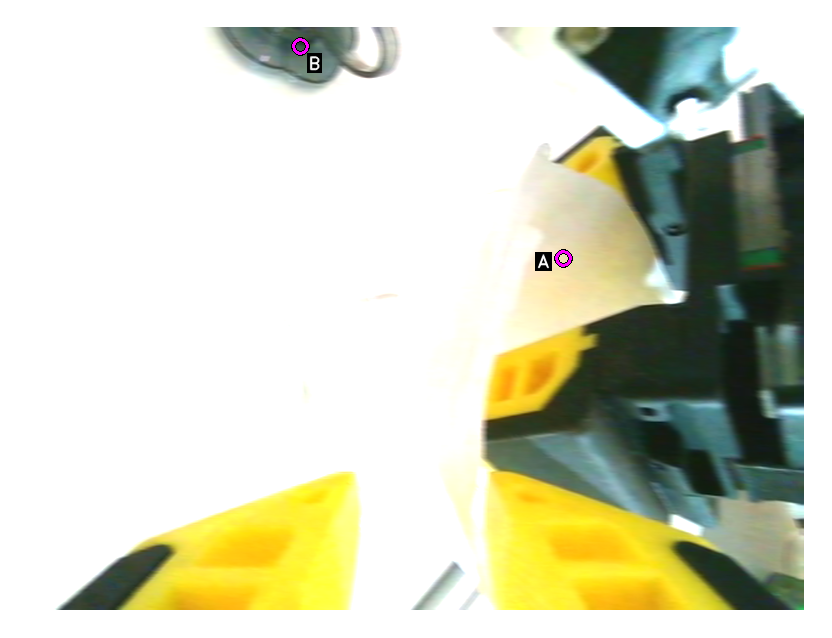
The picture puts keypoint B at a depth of 28.0cm.
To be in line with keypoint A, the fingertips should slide 3.8cm to the right.
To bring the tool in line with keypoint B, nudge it left.
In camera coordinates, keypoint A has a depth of 13.1cm.
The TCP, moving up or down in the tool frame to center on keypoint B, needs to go 9.6cm up.
